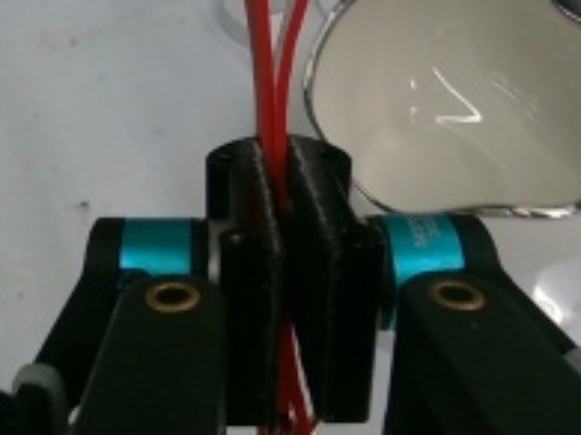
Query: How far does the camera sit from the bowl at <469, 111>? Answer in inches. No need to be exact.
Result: It's about 12 in away.
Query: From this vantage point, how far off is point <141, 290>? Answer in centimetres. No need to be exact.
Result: The depth is 7 cm.
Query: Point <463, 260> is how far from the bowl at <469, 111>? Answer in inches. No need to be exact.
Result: Around 9 in, point to point.
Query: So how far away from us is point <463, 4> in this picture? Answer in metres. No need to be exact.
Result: Roughly 0.28 m from the viewpoint.
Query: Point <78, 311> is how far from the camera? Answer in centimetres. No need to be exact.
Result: Somewhere near 8 cm.
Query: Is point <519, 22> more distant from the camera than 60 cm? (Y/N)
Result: N.
